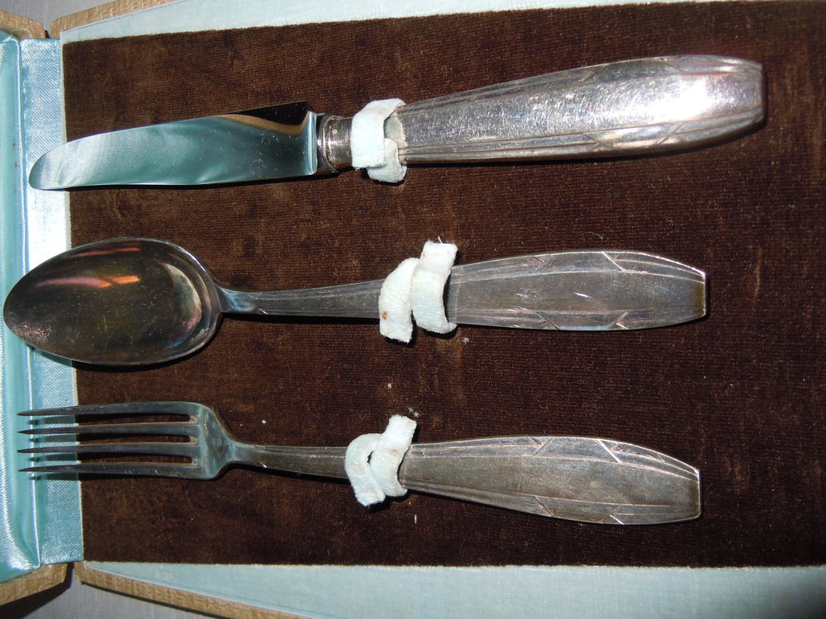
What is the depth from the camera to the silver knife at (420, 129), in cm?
17.0
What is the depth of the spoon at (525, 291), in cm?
17.2
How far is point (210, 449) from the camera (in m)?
0.165
